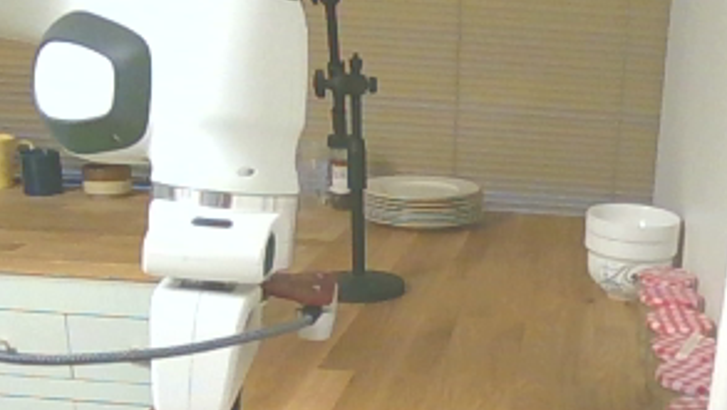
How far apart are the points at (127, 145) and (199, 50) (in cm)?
7.7
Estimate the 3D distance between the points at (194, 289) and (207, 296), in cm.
0.9
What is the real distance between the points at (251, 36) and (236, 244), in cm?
11.8
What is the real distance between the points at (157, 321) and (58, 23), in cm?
20.3
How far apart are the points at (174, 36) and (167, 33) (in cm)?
0.7
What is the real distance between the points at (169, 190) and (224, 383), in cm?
12.2
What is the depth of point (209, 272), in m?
0.51
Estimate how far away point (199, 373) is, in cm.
51.3
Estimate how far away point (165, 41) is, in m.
0.55
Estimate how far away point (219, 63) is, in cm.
53.5
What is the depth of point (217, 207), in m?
0.55
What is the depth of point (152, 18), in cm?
55.2
